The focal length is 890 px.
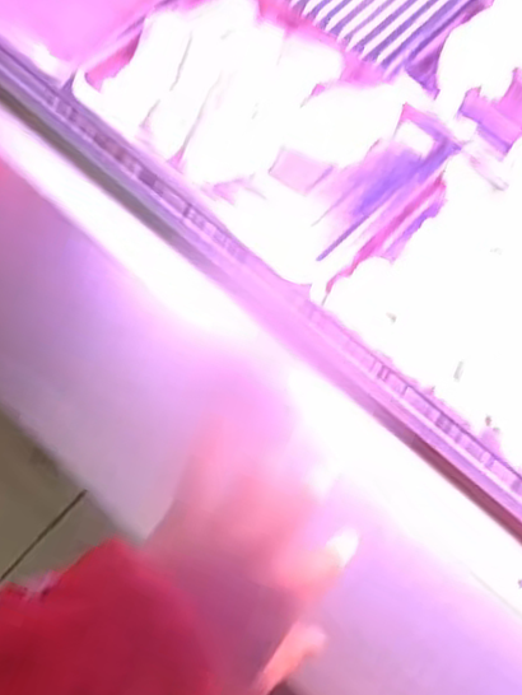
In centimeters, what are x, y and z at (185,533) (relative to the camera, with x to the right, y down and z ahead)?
(-3.8, 9.4, 44.8)

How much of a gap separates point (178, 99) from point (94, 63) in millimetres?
104

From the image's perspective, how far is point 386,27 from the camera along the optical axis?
3.618 feet

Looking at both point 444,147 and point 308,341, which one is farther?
point 444,147

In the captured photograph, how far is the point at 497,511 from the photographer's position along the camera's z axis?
62.9cm

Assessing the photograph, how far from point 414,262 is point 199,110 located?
31.9cm

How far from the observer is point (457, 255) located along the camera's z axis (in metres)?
0.976

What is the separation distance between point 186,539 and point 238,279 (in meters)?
0.298

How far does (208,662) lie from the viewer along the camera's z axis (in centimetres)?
41.2

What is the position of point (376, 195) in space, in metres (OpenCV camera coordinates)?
(0.133, -0.175, 1.018)

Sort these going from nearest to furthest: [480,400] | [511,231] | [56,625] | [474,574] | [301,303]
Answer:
[56,625]
[474,574]
[301,303]
[480,400]
[511,231]

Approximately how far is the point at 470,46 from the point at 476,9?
0.054 m

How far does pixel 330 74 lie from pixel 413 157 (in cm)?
15.8

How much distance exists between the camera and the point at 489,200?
997mm

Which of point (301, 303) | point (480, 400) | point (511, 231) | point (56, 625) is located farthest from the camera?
point (511, 231)

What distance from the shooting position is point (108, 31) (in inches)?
40.20

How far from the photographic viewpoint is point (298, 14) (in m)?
1.109

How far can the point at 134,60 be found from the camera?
1.052m

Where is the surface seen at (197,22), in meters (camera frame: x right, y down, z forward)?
(-0.077, -0.398, 1.087)

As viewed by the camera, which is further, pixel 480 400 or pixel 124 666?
pixel 480 400

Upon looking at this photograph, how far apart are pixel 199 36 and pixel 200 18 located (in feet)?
0.084

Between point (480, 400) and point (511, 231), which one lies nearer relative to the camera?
point (480, 400)

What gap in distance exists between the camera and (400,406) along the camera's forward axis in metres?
0.658
